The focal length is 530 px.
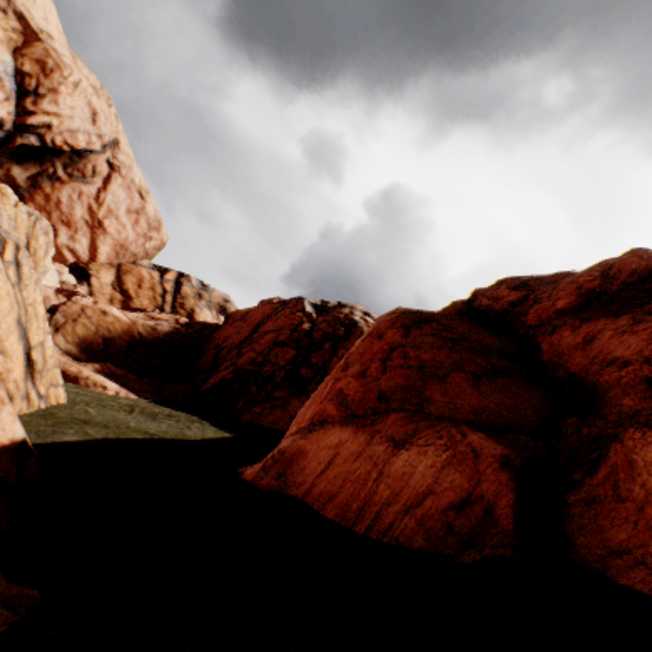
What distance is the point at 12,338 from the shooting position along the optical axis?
17.1 metres

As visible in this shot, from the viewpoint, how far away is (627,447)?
924cm

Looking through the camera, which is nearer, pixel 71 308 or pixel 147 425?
pixel 147 425

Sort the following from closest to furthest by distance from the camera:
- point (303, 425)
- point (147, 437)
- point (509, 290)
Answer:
point (509, 290), point (303, 425), point (147, 437)

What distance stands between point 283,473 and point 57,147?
2005 inches

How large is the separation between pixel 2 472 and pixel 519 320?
1312cm

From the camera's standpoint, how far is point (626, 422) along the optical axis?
35.6ft

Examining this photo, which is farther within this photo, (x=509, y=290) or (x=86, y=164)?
(x=86, y=164)

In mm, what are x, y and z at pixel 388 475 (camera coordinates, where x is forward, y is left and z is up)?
(11485, -1190, -2959)

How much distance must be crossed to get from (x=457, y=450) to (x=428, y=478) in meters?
0.78

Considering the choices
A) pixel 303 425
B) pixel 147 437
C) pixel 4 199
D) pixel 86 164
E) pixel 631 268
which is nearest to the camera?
pixel 631 268

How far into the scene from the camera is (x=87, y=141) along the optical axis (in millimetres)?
53119

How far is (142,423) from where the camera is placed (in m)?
20.6

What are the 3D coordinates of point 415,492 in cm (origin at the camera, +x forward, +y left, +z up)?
(1116, -166, -317)

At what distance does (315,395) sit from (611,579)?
8.69 meters

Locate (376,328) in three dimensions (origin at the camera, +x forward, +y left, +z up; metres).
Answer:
(14.57, -1.28, 0.01)

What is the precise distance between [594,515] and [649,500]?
1088 millimetres

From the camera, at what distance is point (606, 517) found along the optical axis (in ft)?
31.2

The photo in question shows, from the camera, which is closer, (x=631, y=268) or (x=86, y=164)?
(x=631, y=268)

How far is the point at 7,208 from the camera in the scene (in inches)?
1596

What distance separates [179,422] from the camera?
2224cm

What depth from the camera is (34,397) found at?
60.9 ft

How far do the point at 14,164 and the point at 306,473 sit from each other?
5250 cm
